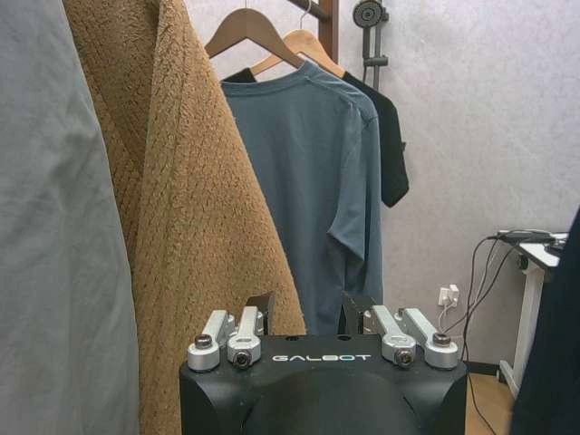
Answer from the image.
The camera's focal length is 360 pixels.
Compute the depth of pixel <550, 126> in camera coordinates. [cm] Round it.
Somewhere near 152 centimetres.

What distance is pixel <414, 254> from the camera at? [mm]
Roughly 1756 millimetres.

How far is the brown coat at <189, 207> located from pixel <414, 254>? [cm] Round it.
They're about 170 centimetres apart.

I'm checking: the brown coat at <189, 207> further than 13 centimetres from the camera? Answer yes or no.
yes

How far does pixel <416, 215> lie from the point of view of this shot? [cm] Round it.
Estimated at 172 centimetres.

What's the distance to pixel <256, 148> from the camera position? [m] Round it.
About 0.62 metres.

